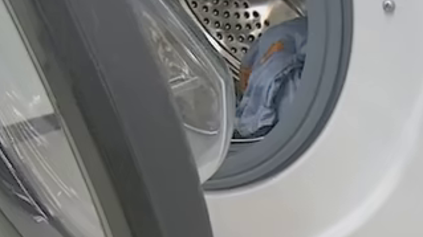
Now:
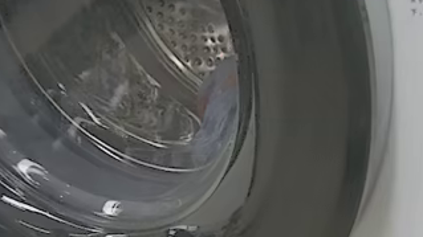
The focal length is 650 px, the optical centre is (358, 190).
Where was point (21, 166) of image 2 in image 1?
hidden
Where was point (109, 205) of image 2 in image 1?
hidden
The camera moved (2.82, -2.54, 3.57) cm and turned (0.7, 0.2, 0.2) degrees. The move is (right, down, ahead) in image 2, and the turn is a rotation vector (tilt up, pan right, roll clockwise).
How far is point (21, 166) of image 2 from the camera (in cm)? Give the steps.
Same point in image 1: hidden, so can't triangulate
Estimated depth: about 53.0 cm
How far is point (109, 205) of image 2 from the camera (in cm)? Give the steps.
Same point in image 1: hidden, so can't triangulate
Estimated depth: about 52.6 cm
